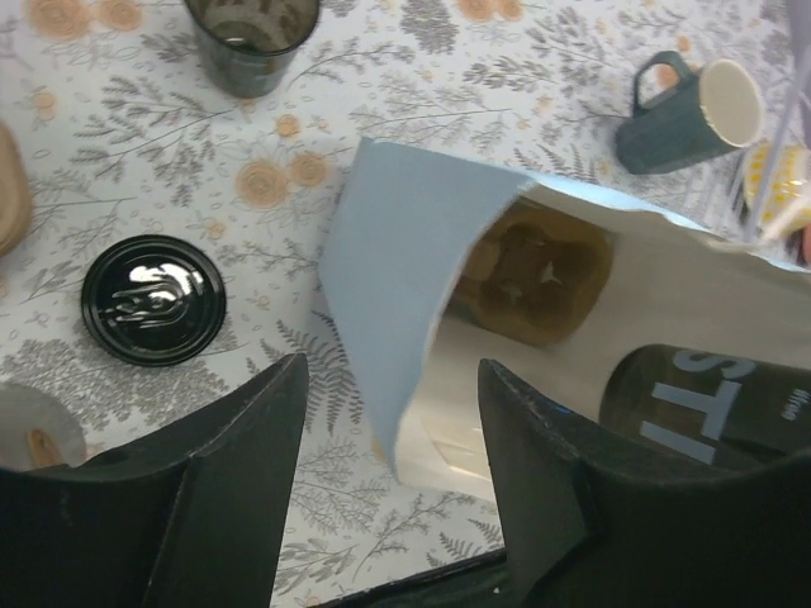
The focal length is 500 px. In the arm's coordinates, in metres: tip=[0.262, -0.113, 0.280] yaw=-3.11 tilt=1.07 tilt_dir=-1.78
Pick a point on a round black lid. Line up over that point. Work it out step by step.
Round black lid: at (153, 291)
Where the gripper would land: (263, 373)
Gap right in the picture ≈ -0.079 m
Gap up in the picture ≈ 0.055 m
Picture right, in the arm's axes = (cos(yaw), sin(yaw)) = (cos(-3.11), sin(-3.11)) = (-1.000, -0.032)
Picture up, in the arm's axes = (-sin(yaw), cos(yaw)) = (0.032, -1.000)
Move = gap right * picture right + gap up * picture up = -0.079 * (-1.000, -0.032) + 0.055 * (0.032, -1.000) = (0.081, -0.052) m
New position = tip + move = (0.262, -0.113) + (0.081, -0.052) = (0.343, -0.165) m
Length of the move = sqrt(0.081^2 + (-0.052)^2) = 0.096 m
Lined up to begin with (within 0.02 m)? 0.096 >= 0.02, so no
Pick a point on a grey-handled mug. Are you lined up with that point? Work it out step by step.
Grey-handled mug: at (707, 117)
Where the gripper would land: (263, 373)
Gap right in the picture ≈ 0.351 m
Gap up in the picture ≈ 0.225 m
Picture right, in the arm's axes = (cos(yaw), sin(yaw)) = (cos(-3.11), sin(-3.11)) = (-1.000, -0.032)
Picture up, in the arm's axes = (-sin(yaw), cos(yaw)) = (0.032, -1.000)
Move = gap right * picture right + gap up * picture up = 0.351 * (-1.000, -0.032) + 0.225 * (0.032, -1.000) = (-0.344, -0.236) m
New position = tip + move = (0.262, -0.113) + (-0.344, -0.236) = (-0.082, -0.349) m
Length of the move = sqrt((-0.344)^2 + (-0.236)^2) = 0.417 m
Lined up (within 0.02 m)? 0.417 >= 0.02, so no
